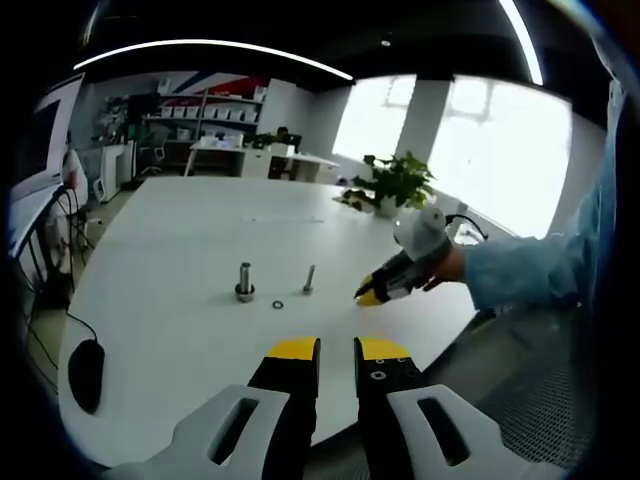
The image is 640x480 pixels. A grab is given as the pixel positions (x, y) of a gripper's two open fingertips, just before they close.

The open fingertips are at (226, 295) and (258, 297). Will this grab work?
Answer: No

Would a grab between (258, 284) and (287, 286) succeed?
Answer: No

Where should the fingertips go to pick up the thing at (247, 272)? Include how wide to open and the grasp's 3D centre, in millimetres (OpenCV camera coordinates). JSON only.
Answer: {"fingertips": [[235, 280], [255, 281]], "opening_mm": 34, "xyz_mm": [-146, 62, 323]}

